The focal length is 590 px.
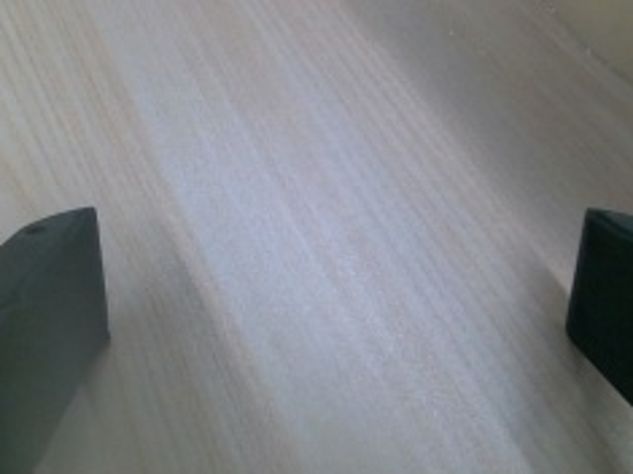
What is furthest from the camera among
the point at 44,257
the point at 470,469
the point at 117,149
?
the point at 117,149

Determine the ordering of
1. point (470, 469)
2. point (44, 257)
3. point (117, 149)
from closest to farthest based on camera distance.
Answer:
point (44, 257) → point (470, 469) → point (117, 149)

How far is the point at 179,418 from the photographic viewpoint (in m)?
0.10

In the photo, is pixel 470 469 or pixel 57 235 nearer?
pixel 57 235

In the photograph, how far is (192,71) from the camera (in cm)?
12.7

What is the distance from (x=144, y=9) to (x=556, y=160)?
0.10 meters

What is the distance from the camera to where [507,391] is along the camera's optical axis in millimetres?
100

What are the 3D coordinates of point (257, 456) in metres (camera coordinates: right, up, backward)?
(-0.010, -0.035, -0.094)

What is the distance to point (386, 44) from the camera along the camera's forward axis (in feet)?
0.43

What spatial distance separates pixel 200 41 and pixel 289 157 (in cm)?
3.8

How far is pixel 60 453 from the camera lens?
0.304 ft

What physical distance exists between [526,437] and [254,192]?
0.06 metres

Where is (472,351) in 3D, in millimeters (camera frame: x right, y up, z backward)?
(27, -19, -103)

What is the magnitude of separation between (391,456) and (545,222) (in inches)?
2.09

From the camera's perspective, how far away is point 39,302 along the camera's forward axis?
0.07 meters

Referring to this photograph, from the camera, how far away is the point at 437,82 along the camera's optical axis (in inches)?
5.05

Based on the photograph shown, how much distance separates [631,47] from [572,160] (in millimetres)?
29

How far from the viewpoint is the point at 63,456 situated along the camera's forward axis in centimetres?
9.2

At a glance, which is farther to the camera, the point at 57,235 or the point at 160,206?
the point at 160,206

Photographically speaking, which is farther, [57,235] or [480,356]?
[480,356]

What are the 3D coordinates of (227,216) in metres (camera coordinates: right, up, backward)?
(-0.017, 0.004, -0.112)

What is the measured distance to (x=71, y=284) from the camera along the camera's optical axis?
0.08 meters
